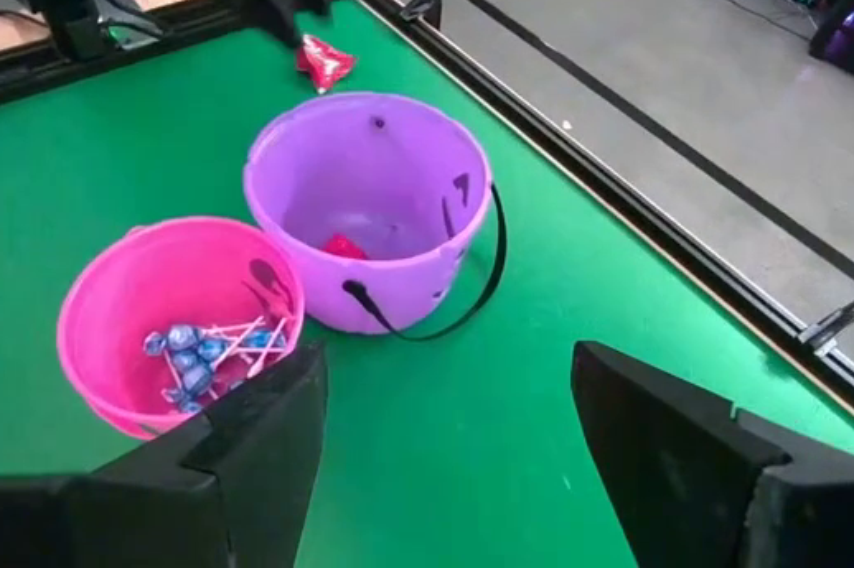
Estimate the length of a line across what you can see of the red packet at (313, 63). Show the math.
Actual size: about 5.8 cm
Edge pixels: (297, 55), (341, 77)
Size in pixels = sqrt((341 - 297)^2 + (77 - 55)^2) = 49 px
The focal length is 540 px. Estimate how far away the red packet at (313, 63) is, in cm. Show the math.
Depth = focal length * actual size / size in pixels = 540 * 5.8 / 49 = 63.9 cm
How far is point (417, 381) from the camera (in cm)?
43.8
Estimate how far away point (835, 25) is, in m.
2.28
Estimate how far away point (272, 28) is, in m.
0.34
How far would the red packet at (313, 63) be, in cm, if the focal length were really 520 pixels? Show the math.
Depth = focal length * actual size / size in pixels = 520 * 5.8 / 49 = 61.6 cm
